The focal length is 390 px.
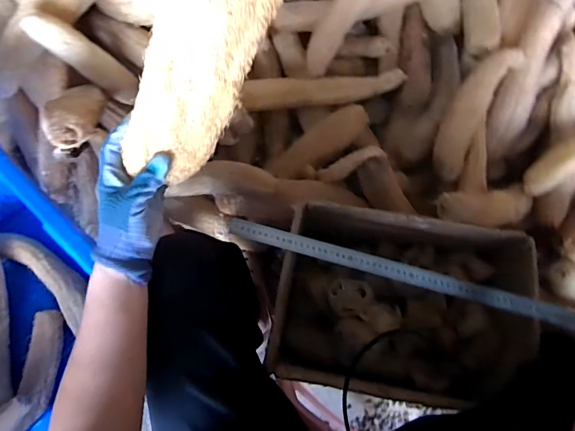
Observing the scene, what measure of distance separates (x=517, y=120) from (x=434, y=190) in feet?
0.79

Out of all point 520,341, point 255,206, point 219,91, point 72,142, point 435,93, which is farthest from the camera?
point 435,93

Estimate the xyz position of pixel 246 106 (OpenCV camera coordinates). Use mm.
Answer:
(-96, -255, 919)

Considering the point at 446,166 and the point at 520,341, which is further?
the point at 446,166

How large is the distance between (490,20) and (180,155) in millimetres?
739

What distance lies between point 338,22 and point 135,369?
0.75 metres

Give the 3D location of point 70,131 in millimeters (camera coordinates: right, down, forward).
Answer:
(-369, -142, 665)

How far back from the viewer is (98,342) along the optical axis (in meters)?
0.38

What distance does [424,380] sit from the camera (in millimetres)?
702

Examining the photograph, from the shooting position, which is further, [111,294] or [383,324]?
[383,324]

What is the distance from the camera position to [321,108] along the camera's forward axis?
0.93 meters

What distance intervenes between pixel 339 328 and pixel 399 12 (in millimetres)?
757

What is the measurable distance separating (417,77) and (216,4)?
0.68m

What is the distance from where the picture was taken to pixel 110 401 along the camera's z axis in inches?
14.94

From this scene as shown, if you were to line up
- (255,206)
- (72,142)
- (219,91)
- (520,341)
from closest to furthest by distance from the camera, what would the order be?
(219,91) → (520,341) → (72,142) → (255,206)

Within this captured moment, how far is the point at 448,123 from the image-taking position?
2.675 feet

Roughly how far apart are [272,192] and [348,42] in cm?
46.9

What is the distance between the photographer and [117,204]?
40.0 centimetres

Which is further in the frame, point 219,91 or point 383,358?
point 383,358

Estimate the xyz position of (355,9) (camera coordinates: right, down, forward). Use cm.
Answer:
(14.3, -43.2, 82.2)

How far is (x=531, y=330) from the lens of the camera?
1.971 ft

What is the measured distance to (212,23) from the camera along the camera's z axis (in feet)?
1.11

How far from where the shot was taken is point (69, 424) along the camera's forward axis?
1.183 ft
